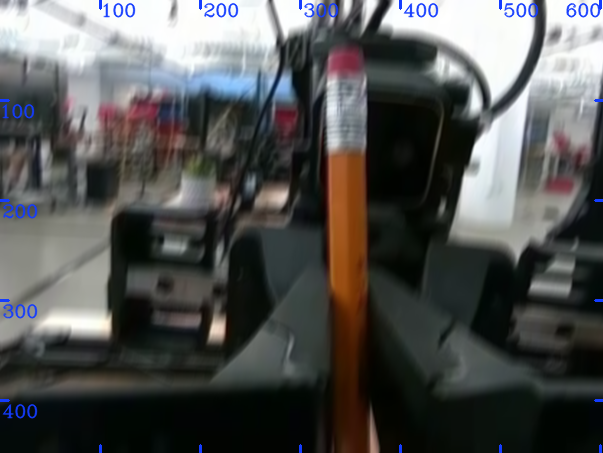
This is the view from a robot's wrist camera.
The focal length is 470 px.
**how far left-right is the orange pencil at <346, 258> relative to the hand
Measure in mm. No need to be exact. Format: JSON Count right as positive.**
{"right_mm": -4}

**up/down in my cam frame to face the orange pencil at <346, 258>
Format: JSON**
{"result": "up"}

